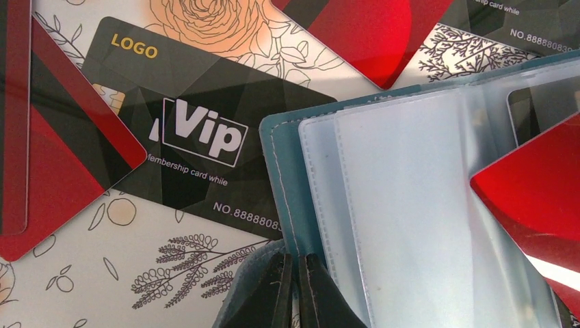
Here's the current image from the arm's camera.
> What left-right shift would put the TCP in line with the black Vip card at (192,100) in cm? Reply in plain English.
I need to move sideways to line up with the black Vip card at (192,100), and the move is 3.6 cm left.
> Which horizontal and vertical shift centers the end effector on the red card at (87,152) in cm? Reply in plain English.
The lateral and vertical move bringing the gripper in line with the red card at (87,152) is 6.8 cm left and 3.4 cm up.
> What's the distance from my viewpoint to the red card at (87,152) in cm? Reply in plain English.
The red card at (87,152) is at a depth of 9.5 cm.
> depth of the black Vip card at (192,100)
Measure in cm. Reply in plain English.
The camera sees the black Vip card at (192,100) at a depth of 10.0 cm.
